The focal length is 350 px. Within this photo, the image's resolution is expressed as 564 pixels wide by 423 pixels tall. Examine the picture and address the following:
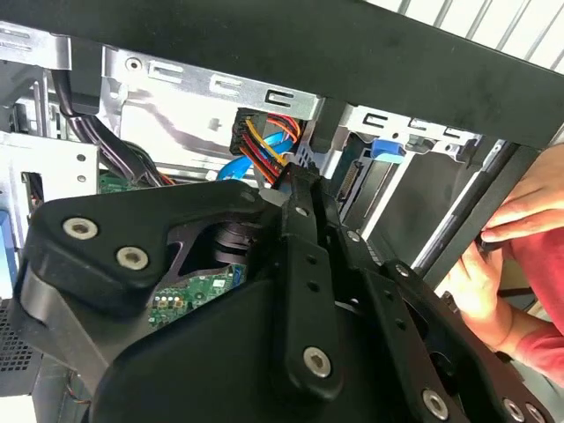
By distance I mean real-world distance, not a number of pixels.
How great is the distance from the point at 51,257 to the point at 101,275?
10 mm

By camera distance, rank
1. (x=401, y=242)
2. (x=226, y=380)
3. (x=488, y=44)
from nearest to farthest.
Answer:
(x=226, y=380)
(x=401, y=242)
(x=488, y=44)

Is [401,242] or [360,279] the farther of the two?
[401,242]

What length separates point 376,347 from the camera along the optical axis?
80mm

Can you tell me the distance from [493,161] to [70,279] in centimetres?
20.7

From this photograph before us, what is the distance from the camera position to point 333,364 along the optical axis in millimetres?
64

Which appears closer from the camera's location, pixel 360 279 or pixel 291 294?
pixel 291 294

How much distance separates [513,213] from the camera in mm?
406

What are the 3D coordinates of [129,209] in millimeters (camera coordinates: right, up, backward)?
(-35, 0, -82)

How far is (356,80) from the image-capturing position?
0.141 metres

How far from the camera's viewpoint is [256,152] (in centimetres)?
17.5

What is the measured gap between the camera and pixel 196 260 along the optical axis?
0.104 metres

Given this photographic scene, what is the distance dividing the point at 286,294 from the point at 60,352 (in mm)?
48

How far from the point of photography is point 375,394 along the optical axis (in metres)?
0.070

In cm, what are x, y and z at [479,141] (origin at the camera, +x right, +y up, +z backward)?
(10.6, 3.6, -18.4)

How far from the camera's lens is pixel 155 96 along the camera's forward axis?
293 mm

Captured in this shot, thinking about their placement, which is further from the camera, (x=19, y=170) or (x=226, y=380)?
(x=19, y=170)

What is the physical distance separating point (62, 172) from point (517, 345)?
2.536 feet

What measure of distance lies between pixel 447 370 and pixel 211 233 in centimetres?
7.8

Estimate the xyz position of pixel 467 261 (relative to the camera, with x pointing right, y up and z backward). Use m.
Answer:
(0.249, -0.068, -0.463)

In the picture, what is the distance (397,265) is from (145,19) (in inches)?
4.63

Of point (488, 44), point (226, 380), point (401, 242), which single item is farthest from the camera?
point (488, 44)

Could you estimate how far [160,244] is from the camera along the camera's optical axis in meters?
0.077
